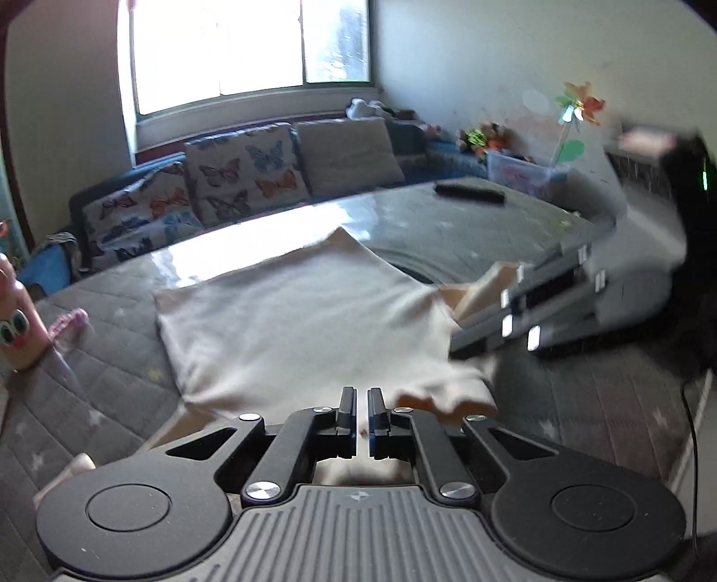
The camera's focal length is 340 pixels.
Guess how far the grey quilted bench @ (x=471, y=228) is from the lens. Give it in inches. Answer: 20.7 inches
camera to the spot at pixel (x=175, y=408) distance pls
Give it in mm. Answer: 245 millimetres
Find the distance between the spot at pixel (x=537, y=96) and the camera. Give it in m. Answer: 1.372 metres
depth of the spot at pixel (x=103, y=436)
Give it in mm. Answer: 212 millimetres
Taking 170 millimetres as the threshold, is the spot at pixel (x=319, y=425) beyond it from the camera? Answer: no
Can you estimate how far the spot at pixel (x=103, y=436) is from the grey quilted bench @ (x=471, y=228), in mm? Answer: 573 millimetres
